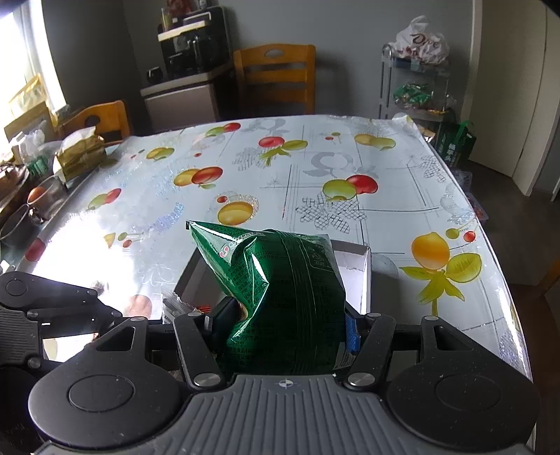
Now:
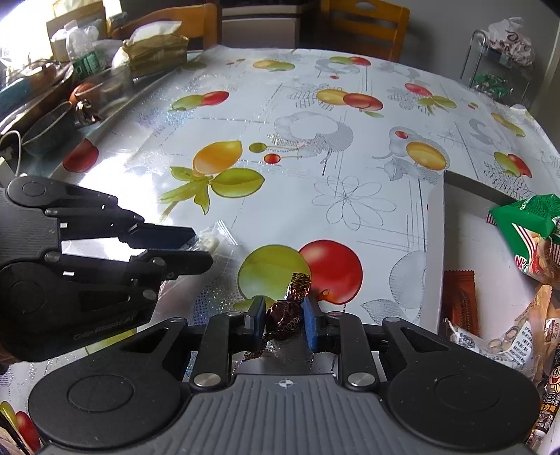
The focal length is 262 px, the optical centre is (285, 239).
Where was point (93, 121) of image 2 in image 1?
[42, 222]
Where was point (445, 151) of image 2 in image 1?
[258, 203]
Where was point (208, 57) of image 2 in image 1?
[120, 152]
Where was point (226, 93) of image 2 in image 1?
[120, 190]
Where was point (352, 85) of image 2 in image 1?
[208, 159]
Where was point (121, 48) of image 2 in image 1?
[56, 156]
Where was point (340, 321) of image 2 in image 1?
on the gripper
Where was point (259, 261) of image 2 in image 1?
hidden
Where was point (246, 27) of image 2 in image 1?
[171, 101]
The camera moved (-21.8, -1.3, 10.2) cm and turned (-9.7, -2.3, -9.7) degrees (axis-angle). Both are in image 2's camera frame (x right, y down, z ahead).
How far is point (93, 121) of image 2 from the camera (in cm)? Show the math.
Match in image 1: (42, 222)
Lens distortion: too large to triangulate
Estimated depth ≈ 30.4 cm
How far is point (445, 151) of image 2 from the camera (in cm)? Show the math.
Match in image 1: (258, 203)
Lens distortion: too large to triangulate
Estimated depth ≈ 27.8 cm
